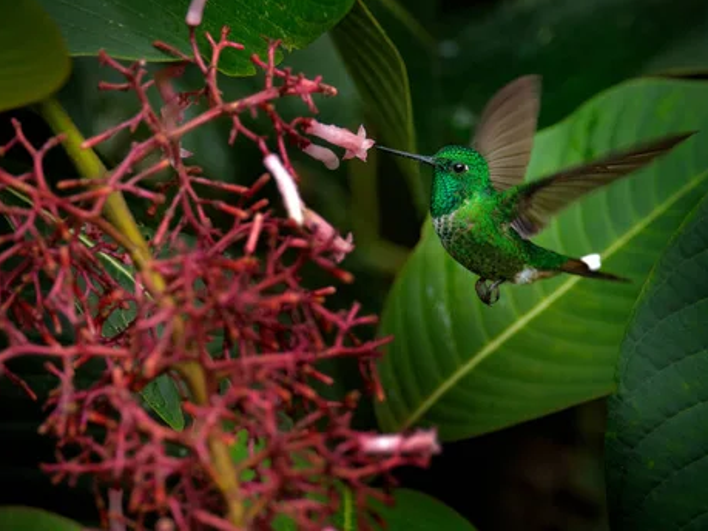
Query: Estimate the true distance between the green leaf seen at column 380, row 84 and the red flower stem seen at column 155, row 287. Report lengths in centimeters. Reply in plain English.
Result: Straight-line distance, the green leaf seen at column 380, row 84 to the red flower stem seen at column 155, row 287: 13.1 centimetres.
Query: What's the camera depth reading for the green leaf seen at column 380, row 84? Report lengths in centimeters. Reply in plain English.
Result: Relative to the camera, the green leaf seen at column 380, row 84 sits at a depth of 40.5 centimetres.
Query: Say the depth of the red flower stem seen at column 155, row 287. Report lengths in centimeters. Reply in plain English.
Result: From the lens, the red flower stem seen at column 155, row 287 is about 29.1 centimetres away.
